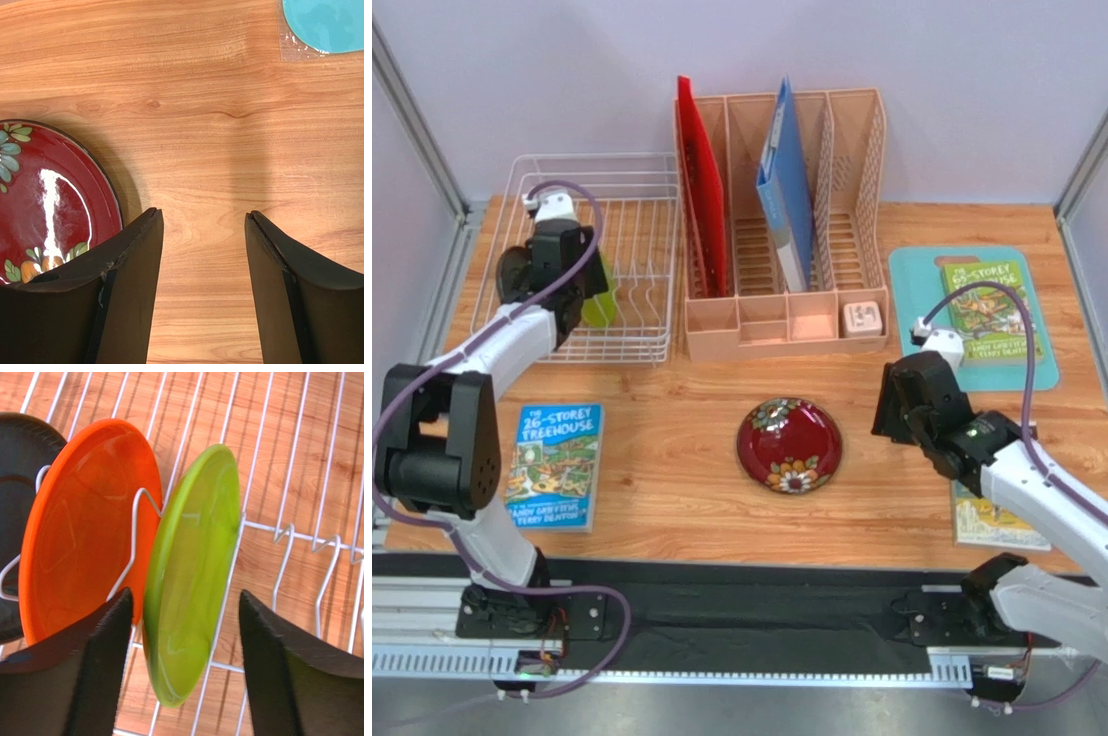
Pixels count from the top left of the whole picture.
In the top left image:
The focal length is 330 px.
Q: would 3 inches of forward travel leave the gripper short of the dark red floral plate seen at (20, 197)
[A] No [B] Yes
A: A
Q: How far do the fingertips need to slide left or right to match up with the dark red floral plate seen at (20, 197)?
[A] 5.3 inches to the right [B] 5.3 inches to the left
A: B
